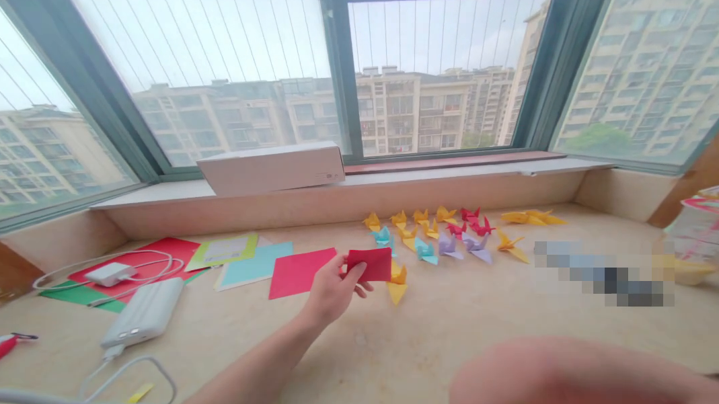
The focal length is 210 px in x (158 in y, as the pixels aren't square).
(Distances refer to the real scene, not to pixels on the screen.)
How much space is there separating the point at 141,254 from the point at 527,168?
1.16 m

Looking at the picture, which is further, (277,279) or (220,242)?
(220,242)

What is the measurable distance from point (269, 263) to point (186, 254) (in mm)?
270

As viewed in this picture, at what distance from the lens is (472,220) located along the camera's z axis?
620 millimetres

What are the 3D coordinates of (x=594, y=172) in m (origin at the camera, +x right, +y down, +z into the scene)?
(0.751, -0.123, 0.666)

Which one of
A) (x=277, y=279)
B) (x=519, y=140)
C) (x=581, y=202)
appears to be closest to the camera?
(x=277, y=279)

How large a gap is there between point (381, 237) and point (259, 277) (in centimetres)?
29.8

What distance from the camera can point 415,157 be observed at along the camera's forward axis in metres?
0.79

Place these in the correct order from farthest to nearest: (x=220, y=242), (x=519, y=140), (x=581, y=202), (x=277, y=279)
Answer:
(x=519, y=140) > (x=581, y=202) > (x=220, y=242) > (x=277, y=279)

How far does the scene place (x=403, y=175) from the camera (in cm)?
70.0

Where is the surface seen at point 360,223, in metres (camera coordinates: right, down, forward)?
(0.004, 0.092, 0.689)

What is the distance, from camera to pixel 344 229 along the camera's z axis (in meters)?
0.66

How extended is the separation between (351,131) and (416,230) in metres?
0.54

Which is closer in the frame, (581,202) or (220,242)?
(220,242)

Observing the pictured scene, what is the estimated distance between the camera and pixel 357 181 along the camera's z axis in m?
0.67

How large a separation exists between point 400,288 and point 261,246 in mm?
400

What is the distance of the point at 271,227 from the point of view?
67.9cm

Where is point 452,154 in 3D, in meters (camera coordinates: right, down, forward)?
(0.348, -0.231, 0.793)

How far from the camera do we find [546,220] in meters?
0.59

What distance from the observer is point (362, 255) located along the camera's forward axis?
13.22 inches

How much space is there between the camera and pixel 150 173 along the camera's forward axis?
2.641 ft

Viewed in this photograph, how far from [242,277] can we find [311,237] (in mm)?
210
